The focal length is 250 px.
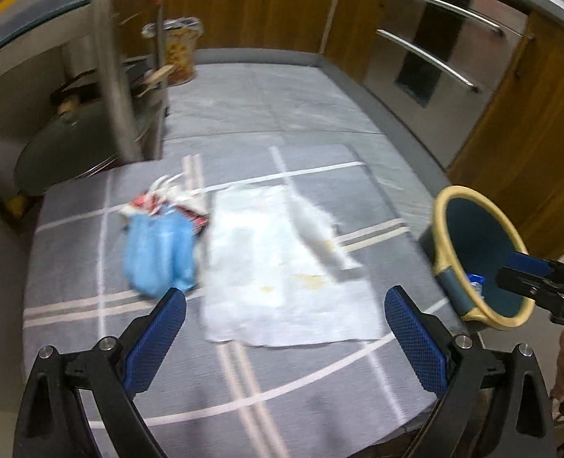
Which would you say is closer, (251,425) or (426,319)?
(426,319)

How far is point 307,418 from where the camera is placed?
17.3cm

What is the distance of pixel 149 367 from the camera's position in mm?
69

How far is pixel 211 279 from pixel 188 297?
1.17 inches

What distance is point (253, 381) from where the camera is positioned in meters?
0.187

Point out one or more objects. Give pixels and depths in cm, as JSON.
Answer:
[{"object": "grey striped cloth", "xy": [286, 382], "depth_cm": 19.1}, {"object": "stained white paper towel", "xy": [278, 264], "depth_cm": 24.1}, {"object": "blue face mask", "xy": [159, 257], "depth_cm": 18.9}]

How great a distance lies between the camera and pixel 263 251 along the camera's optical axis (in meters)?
0.246

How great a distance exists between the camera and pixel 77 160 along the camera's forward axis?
0.298 metres

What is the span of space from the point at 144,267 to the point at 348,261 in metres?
0.207

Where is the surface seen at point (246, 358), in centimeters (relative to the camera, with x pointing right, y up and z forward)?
(-3.1, -11.4, 20.0)

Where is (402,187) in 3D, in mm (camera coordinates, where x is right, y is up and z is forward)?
(389, 133, 743)

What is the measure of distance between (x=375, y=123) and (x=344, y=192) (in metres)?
0.808

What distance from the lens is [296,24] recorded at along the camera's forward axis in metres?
1.038

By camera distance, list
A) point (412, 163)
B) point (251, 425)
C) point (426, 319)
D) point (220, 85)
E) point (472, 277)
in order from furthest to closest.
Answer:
point (220, 85) → point (412, 163) → point (472, 277) → point (251, 425) → point (426, 319)

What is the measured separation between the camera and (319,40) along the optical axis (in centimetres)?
114.8

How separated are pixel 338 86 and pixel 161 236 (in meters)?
1.284

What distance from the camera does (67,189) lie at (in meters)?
0.260

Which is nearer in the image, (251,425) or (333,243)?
(251,425)
